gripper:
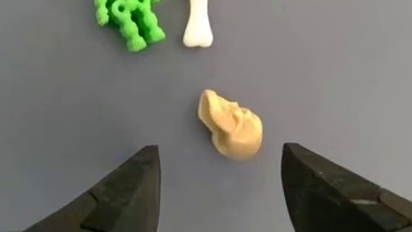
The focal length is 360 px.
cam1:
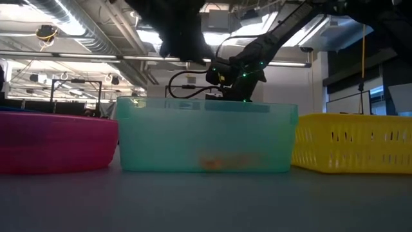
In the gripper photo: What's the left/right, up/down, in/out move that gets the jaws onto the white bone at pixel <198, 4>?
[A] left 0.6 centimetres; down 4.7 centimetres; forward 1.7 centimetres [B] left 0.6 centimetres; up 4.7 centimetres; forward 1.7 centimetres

[B]

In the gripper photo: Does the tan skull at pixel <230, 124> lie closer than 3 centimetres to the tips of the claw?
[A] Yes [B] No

[A]

